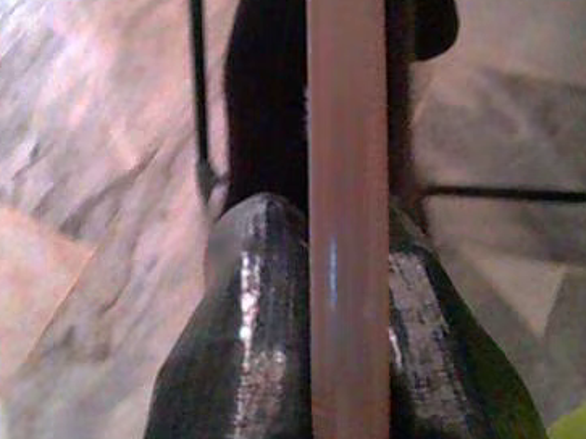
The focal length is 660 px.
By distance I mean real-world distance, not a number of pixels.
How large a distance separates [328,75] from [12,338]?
2.624 feet

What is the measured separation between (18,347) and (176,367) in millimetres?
779

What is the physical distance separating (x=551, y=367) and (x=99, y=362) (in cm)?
52.6

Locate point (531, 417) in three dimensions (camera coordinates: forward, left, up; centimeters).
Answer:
(6.1, -2.1, -1.8)

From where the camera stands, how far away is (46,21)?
0.978 metres

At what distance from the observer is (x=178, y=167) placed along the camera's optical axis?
34.53 inches

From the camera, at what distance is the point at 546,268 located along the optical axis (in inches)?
32.94

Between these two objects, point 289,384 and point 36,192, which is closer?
point 289,384

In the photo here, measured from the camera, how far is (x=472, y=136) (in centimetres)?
90.8

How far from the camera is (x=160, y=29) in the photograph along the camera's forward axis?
0.979 meters

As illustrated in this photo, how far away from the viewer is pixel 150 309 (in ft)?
2.604

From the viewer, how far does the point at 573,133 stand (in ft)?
3.005

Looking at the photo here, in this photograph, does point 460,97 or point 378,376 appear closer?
point 378,376

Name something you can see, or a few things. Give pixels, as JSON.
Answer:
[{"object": "pink hanger", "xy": [344, 118]}]

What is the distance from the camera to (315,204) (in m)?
0.060

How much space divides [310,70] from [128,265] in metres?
0.785

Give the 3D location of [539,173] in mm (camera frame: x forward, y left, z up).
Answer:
(889, -329, 63)

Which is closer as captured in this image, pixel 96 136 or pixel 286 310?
pixel 286 310
